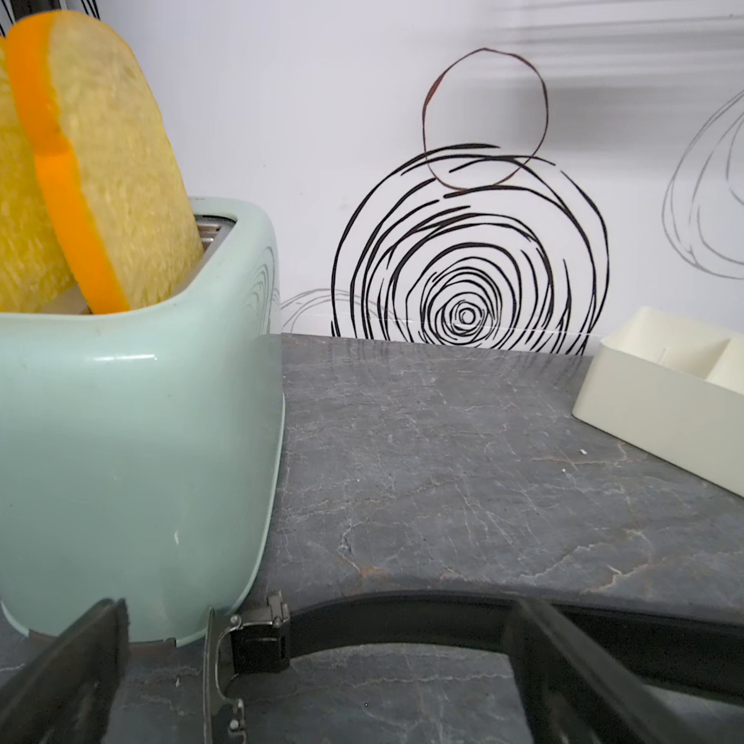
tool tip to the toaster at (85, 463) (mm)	98
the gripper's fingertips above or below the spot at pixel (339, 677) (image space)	above
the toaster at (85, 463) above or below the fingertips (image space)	above
